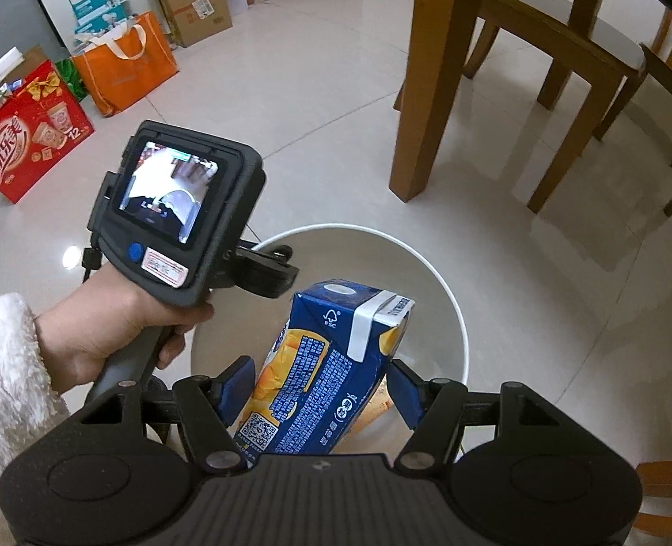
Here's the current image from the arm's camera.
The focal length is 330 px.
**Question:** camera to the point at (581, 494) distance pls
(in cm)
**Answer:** ~3.6 cm

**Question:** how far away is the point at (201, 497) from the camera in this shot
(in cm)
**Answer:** ~4.3 cm

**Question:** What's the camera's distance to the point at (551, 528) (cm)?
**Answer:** ~3.1 cm

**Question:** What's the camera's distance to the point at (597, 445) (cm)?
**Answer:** ~4.8 cm

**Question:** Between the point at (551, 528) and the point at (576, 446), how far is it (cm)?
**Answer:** ~2.6 cm

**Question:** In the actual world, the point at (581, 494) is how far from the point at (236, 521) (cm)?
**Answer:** ~6.0 cm

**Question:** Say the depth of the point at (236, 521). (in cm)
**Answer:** ~3.8 cm

